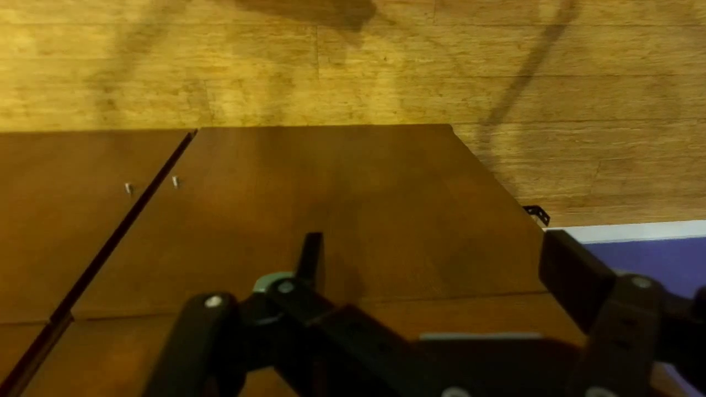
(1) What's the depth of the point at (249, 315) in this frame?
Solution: ~11.2 cm
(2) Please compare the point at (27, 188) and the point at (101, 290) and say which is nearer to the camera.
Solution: The point at (101, 290)
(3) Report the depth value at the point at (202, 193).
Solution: ~81.0 cm
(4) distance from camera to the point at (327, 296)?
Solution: ~55.3 cm
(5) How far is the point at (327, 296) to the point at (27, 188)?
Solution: ~70.8 cm
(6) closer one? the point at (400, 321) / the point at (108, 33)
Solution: The point at (400, 321)
